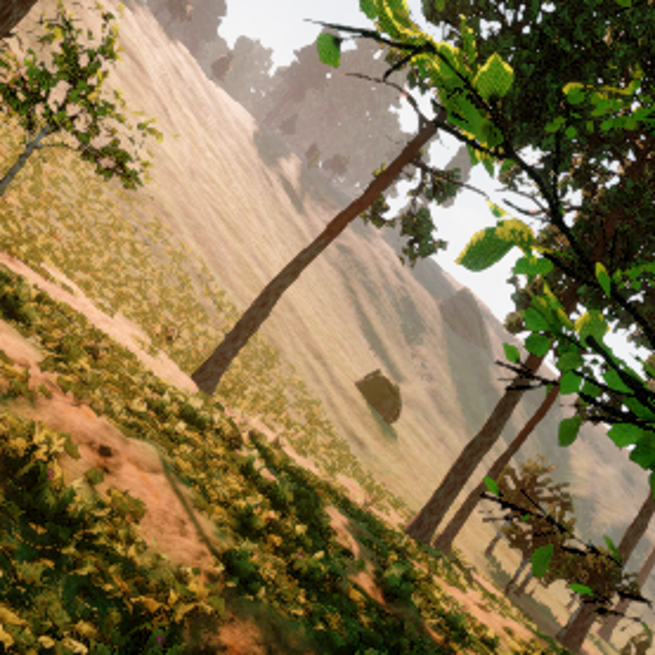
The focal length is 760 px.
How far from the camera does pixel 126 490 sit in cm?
905

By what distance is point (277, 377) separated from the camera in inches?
1466

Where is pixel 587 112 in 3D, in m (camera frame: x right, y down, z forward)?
(8.14, -6.54, 23.38)

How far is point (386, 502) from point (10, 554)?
31304 millimetres

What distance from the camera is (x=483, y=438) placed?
91.5 ft

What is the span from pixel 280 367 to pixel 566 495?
2144 centimetres

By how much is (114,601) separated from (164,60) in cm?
8230

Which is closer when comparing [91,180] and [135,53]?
[91,180]

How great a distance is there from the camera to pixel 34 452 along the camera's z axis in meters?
8.15

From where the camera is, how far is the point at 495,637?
45.9 ft

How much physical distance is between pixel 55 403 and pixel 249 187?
74.2 metres

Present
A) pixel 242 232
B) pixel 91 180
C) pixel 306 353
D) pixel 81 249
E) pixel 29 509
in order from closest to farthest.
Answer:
pixel 29 509, pixel 81 249, pixel 91 180, pixel 306 353, pixel 242 232

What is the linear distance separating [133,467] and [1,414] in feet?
6.39

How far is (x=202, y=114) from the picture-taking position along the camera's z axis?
3277 inches

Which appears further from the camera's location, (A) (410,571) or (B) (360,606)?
(A) (410,571)

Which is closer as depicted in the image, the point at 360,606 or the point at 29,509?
the point at 29,509

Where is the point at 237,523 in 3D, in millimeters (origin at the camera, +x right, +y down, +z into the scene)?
(-1207, 2789, 10537)

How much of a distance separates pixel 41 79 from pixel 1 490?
10930mm

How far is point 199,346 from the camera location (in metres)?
30.4

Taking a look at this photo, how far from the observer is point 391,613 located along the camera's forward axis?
1156 cm

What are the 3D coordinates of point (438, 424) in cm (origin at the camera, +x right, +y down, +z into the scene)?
(1201, 1050, 7824)

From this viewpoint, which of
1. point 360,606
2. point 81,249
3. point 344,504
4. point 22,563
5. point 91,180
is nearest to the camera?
point 22,563

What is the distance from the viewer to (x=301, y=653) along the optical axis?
8.85 meters
